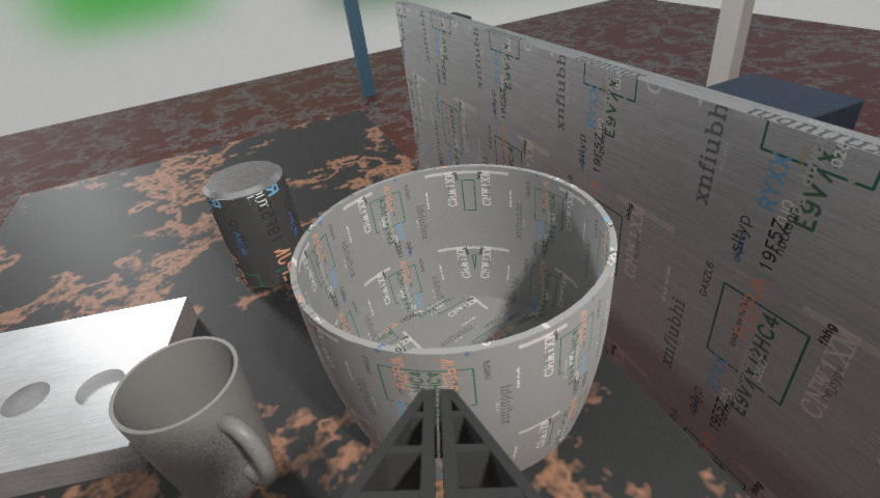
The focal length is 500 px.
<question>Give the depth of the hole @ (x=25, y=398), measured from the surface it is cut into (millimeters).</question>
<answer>15</answer>
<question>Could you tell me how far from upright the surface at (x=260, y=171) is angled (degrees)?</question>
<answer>90</answer>
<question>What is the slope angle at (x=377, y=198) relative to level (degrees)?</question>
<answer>90</answer>
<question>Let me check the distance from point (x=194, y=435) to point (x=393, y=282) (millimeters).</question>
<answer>191</answer>
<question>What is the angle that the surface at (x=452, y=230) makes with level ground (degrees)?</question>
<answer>86</answer>
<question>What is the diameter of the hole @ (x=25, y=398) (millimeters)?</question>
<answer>33</answer>
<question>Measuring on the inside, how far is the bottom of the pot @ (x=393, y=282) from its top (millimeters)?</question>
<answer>123</answer>
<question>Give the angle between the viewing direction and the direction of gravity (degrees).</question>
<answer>55</answer>
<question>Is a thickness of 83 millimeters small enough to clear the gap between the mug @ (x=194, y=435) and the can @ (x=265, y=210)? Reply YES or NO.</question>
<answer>YES</answer>
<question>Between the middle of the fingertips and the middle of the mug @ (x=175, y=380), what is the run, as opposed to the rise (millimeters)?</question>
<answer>193</answer>
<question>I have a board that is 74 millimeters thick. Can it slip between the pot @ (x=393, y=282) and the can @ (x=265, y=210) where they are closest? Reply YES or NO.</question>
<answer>YES</answer>
